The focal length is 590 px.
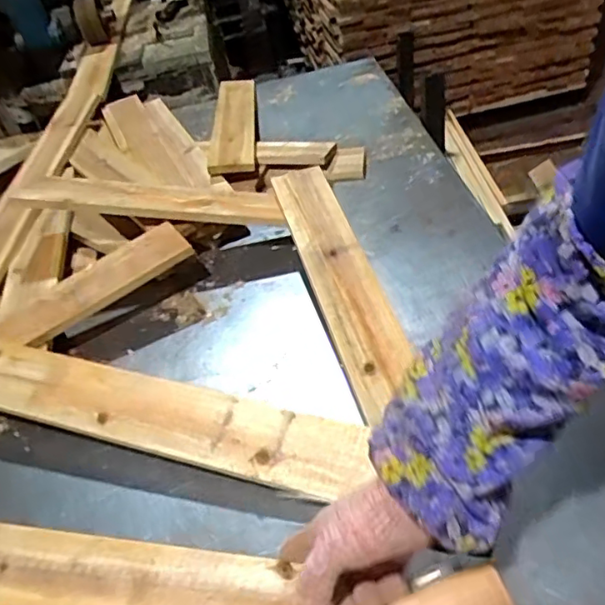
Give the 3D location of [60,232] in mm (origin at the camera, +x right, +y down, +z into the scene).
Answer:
(-379, -111, 946)

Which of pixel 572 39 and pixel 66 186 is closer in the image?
pixel 66 186

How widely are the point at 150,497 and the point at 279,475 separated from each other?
0.15 metres

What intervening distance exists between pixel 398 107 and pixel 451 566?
0.93 metres

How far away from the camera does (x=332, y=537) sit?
0.45m

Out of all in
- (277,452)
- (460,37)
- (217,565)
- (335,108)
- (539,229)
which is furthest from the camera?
(460,37)

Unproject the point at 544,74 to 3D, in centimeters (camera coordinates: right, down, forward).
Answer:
(92.4, -87.0, 220.3)

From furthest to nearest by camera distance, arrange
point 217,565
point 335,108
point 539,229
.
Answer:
point 335,108 > point 217,565 > point 539,229

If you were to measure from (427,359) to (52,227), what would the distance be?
2.249 feet

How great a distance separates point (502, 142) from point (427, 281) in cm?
192.5

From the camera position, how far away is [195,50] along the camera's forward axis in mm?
1442

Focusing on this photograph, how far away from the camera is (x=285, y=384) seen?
72.5 centimetres

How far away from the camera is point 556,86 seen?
7.309ft

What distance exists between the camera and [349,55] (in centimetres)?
214.1

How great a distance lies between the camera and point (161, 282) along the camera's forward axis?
0.89 meters

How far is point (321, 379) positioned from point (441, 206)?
38.3 cm

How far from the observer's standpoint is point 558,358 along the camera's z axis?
38.5cm

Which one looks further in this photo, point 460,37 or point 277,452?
point 460,37

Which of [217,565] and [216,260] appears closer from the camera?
[217,565]

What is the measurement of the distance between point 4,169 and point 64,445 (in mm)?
675

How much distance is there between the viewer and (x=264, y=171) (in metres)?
1.06

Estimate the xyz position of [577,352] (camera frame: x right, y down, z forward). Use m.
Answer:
(0.176, 0.032, 0.374)

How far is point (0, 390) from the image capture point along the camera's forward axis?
0.71 metres
